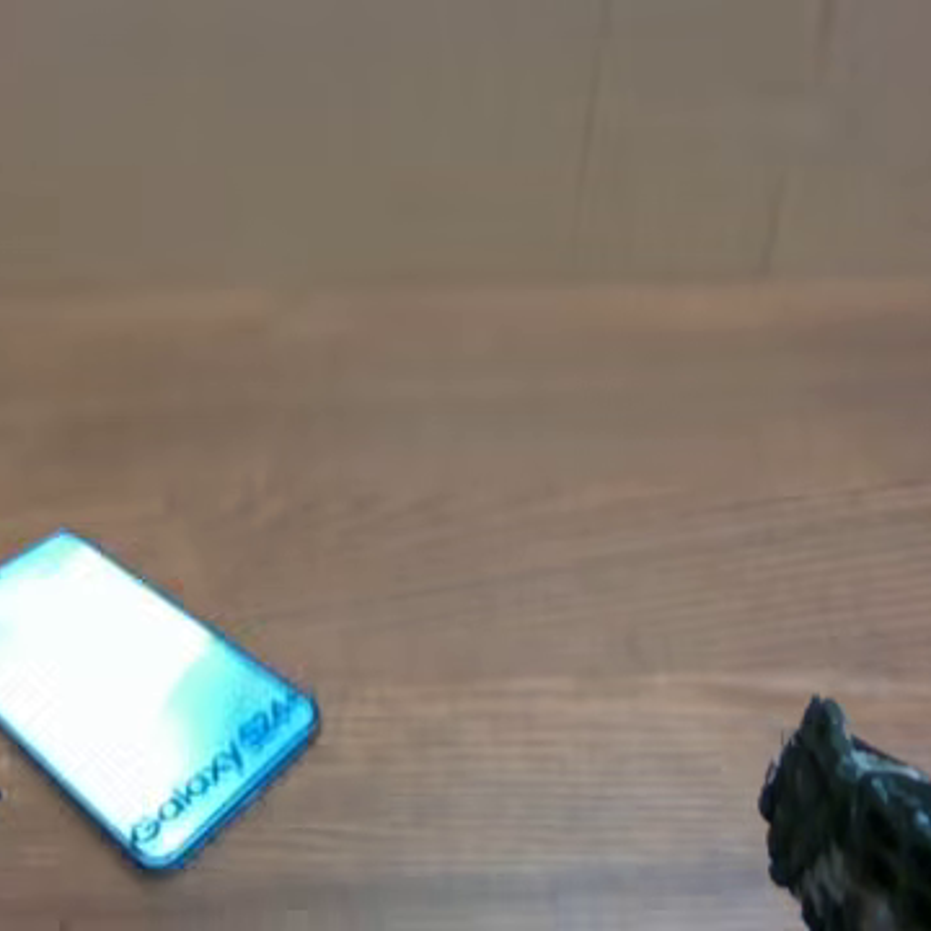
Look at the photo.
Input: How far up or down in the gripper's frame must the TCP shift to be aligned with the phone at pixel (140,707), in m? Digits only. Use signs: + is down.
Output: 0.130
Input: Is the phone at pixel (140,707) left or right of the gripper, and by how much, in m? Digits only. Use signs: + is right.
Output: -0.087
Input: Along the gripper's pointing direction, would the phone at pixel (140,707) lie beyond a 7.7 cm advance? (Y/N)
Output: Y
